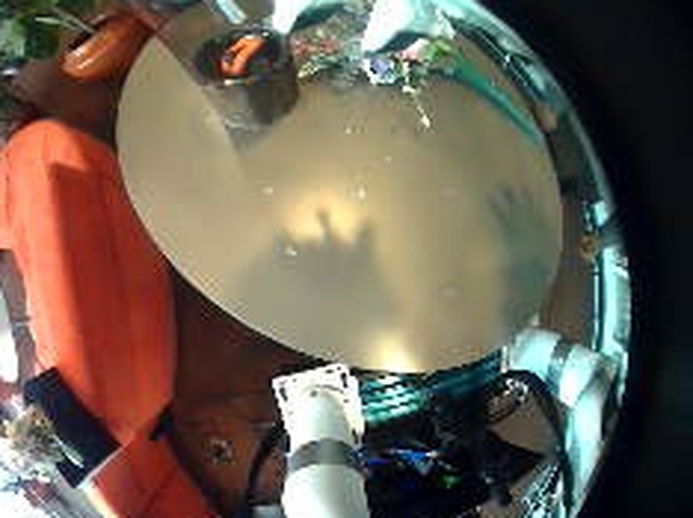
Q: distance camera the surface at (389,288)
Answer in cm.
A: 29.4 cm
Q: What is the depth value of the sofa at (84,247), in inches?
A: 13.7 in
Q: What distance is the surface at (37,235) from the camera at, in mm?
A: 232 mm
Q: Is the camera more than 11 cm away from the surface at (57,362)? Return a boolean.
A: true
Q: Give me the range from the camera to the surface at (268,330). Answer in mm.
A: 260 mm
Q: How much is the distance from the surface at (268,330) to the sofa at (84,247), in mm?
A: 671 mm
